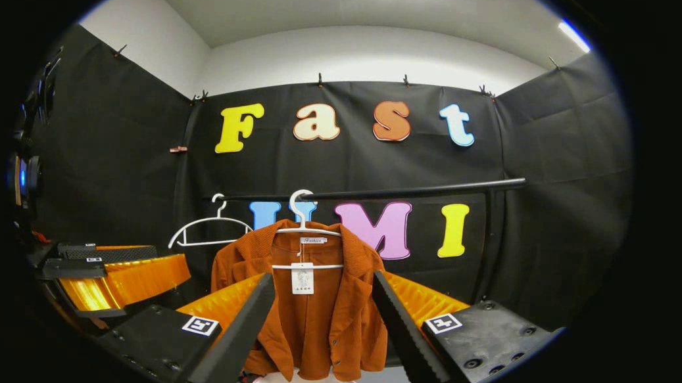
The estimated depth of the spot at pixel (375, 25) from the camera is 157.5 cm.
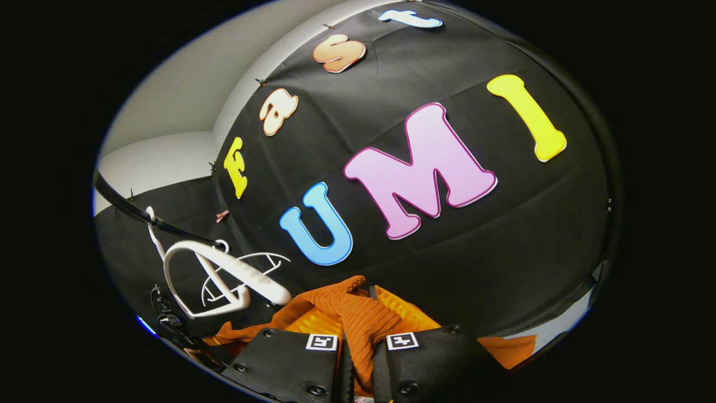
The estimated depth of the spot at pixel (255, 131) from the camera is 66.7 cm.
